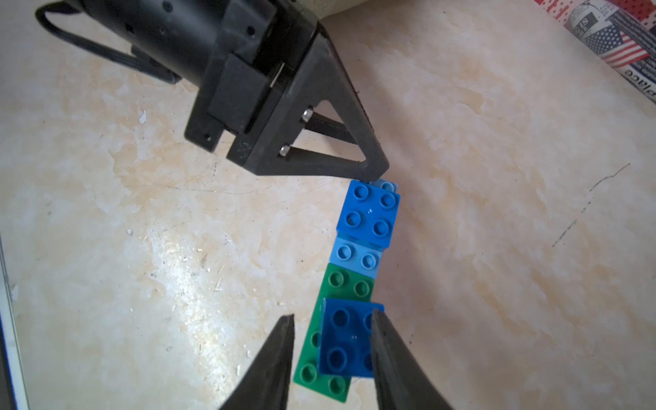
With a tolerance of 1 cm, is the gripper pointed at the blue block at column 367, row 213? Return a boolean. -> False
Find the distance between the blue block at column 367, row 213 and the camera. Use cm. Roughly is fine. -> 14 cm.
